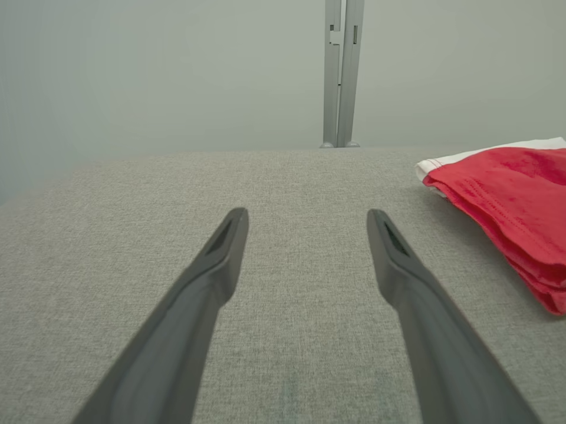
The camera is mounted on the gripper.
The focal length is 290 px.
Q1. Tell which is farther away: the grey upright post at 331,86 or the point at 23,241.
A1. the grey upright post at 331,86

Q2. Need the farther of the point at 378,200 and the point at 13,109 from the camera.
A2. the point at 13,109

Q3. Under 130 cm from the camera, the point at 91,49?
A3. yes

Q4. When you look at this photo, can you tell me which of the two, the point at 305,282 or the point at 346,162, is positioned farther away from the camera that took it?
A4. the point at 346,162

